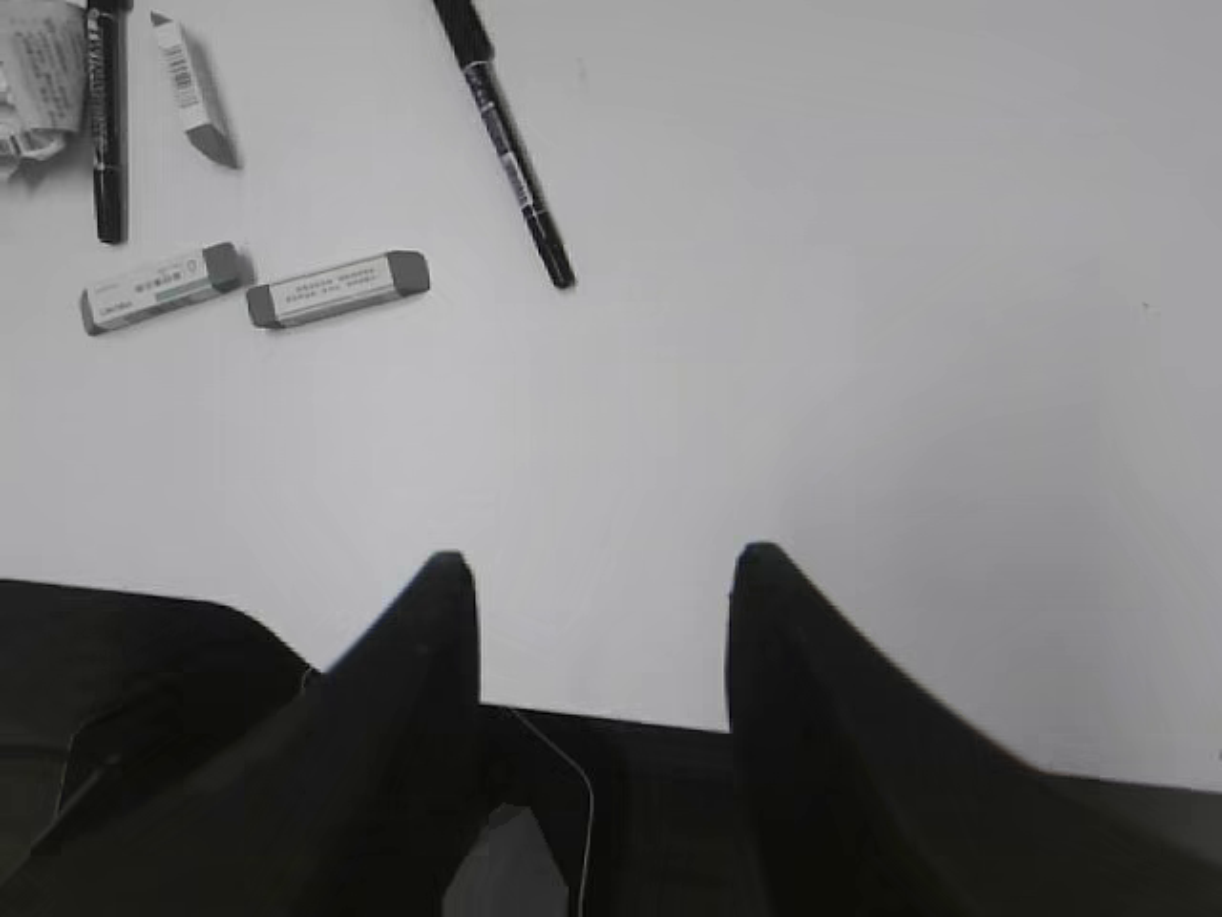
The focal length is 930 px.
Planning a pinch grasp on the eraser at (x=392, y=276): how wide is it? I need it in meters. 0.016 meters.
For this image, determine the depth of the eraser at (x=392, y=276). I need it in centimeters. 33.8 centimeters.
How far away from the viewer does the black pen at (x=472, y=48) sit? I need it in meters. 0.351 meters.
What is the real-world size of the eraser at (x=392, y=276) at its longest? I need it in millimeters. 65 millimeters.
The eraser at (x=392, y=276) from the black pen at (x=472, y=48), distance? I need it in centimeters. 9.2 centimeters.
